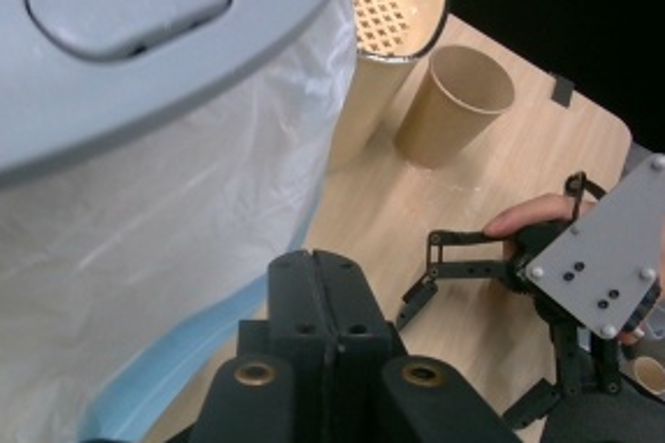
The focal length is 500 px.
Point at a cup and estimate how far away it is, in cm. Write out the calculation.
Pixel: (434, 117)
Edge pixels: (416, 93), (488, 125)
Size in the image = sqrt((488 - 416)^2 + (125 - 93)^2) = 79 px
True size: about 5.9 cm
Depth = focal length * true size / size in the image = 500 * 5.9 / 79 = 37.3 cm
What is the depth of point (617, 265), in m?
0.253
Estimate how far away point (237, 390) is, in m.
0.069
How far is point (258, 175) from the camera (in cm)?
13.5
